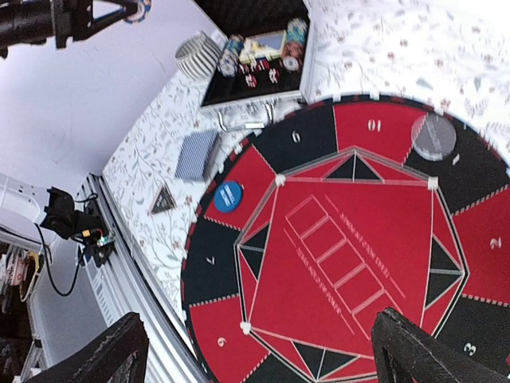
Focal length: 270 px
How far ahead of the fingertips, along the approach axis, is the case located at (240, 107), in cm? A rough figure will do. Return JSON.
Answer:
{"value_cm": 40}
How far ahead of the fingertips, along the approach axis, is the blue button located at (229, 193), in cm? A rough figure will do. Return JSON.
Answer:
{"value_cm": 30}
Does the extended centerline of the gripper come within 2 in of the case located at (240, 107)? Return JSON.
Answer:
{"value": true}
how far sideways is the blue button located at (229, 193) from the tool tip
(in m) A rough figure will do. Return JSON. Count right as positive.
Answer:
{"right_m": -0.04}
